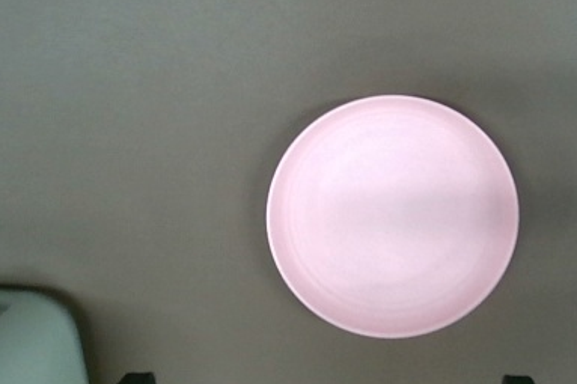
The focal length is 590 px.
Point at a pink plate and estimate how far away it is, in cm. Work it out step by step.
Position in the image: (392, 205)
Edges: (306, 130), (480, 304)
Size in pixels = √((480 - 306)² + (304 - 130)²) = 246 px
Physical size ≈ 19.9 cm
Depth = focal length × physical size / size in pixels = 590 × 19.9 / 246 = 47.7 cm
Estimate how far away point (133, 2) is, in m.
0.442
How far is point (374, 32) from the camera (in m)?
0.455
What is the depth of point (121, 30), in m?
0.447
